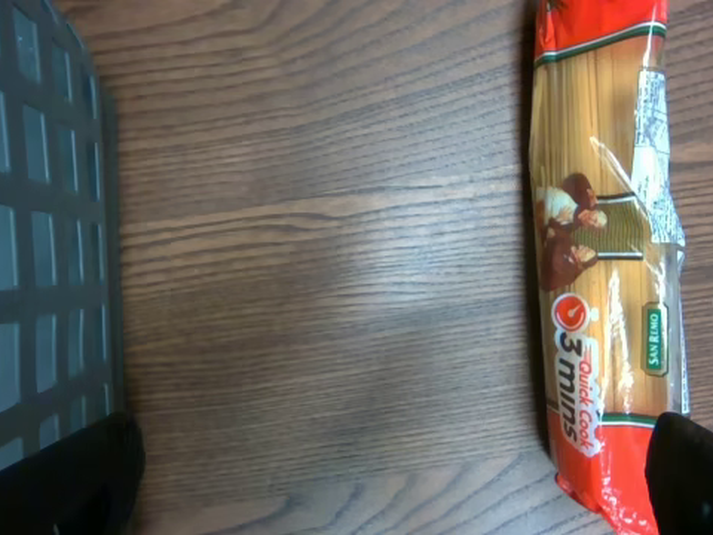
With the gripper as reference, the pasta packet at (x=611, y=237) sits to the right.
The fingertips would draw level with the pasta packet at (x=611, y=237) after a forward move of 13.7cm.
